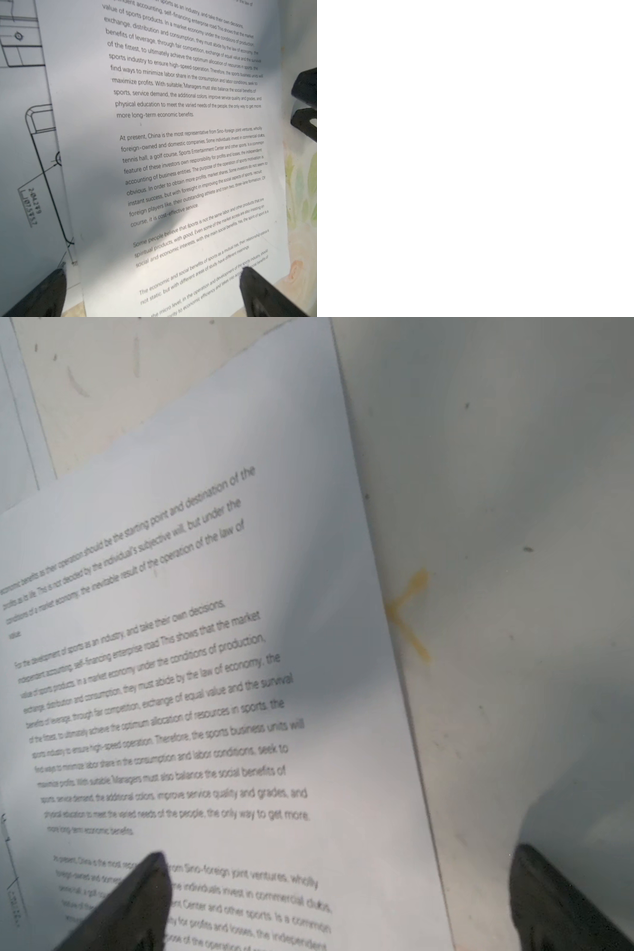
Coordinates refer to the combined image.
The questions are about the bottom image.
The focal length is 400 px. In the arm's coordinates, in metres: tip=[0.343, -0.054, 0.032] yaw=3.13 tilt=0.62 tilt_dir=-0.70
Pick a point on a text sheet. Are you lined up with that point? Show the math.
Text sheet: at (222, 648)
Where the gripper would land if lowered vertically: (365, 824)
Offset right in the image ≈ -0.050 m
Offset up in the image ≈ 0.043 m
Image right, in the arm's axes = (cos(yaw), sin(yaw)) = (cos(3.13), sin(3.13)) = (-1.000, 0.012)
Image up, in the arm's axes = (-sin(yaw), cos(yaw)) = (-0.012, -1.000)
Move = offset right × image right + offset up × image up = -0.050 × (-1.000, 0.012) + 0.043 × (-0.012, -1.000) = (0.049, -0.044) m
Goal = tip + move = (0.343, -0.054) + (0.049, -0.044) = (0.392, -0.098) m
Distance to move = √(0.049² + (-0.044)²) = 0.066 m
Lined up (within 0.02 m)? 0.066 ≥ 0.02, so no
